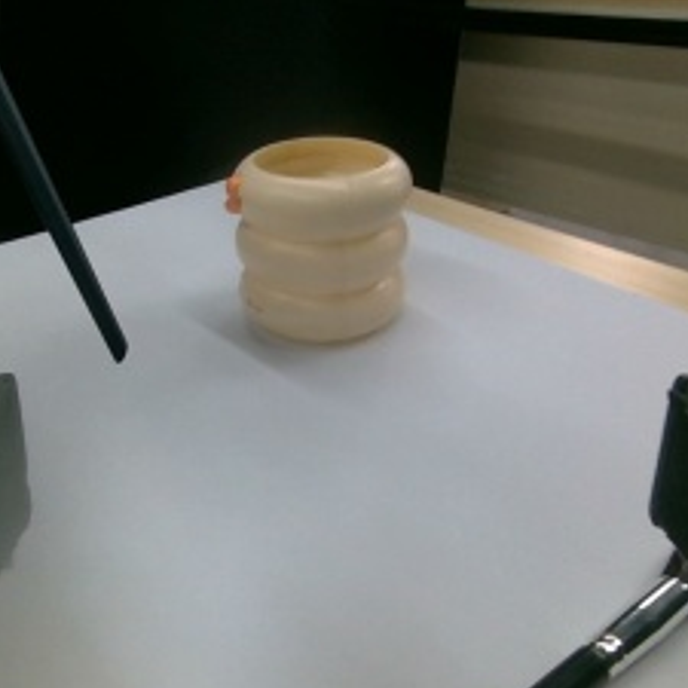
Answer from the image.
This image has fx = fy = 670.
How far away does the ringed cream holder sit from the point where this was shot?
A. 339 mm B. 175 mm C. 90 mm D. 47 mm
A.
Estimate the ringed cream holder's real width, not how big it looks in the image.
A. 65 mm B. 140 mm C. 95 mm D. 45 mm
C.
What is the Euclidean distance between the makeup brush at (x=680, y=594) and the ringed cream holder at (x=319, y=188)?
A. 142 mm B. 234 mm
B.
